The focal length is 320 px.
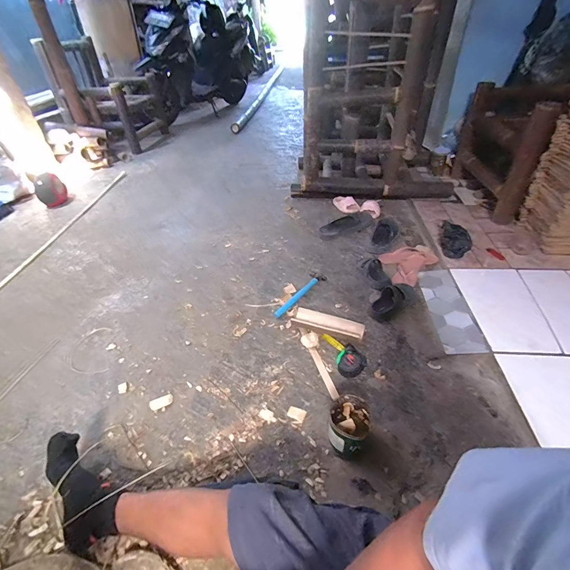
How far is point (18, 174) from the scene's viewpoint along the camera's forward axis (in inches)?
72.14

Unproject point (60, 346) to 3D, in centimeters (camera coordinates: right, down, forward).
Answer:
(-76.1, 20.7, 109.2)

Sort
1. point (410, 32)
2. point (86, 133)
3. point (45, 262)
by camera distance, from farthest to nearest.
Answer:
point (86, 133) → point (45, 262) → point (410, 32)

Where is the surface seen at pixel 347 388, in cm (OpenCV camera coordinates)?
(17.6, 28.9, 90.9)

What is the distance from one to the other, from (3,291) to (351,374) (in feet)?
4.683

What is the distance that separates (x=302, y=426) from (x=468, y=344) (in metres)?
0.532

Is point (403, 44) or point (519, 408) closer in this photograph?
point (519, 408)

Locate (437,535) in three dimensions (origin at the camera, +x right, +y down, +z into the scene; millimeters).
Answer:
(142, 234, 306)

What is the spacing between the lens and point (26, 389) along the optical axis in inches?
38.19

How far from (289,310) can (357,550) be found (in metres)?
0.755

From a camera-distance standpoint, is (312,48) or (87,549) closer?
(87,549)

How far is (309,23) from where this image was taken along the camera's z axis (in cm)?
121.3

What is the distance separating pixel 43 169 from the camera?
6.949ft

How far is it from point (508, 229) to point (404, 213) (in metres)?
0.443

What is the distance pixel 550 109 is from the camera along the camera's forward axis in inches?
44.36

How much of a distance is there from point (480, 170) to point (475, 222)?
13.36 inches

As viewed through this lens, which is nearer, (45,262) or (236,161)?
(45,262)

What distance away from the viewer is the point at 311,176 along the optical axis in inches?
63.34

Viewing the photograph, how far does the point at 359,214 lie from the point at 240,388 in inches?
40.10

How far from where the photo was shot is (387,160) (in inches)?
61.65

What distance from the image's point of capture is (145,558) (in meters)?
0.650

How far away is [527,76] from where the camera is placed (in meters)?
1.470

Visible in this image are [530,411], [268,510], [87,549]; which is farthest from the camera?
[530,411]
